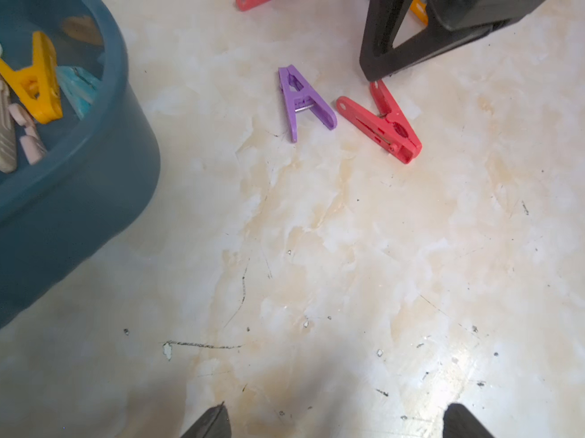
<question>The dark teal storage box seen at 12,240 would vanish from the frame earliest under a pan in which direction, right or left?</question>
<answer>right</answer>
<question>Which vertical edge of the picture, right or left, is furthest from the dark teal storage box seen at 12,240?</question>
<answer>right</answer>
<question>After spinning the image half a turn, is the red clothespin seen at 386,128 on the right-hand side?</question>
<answer>no</answer>
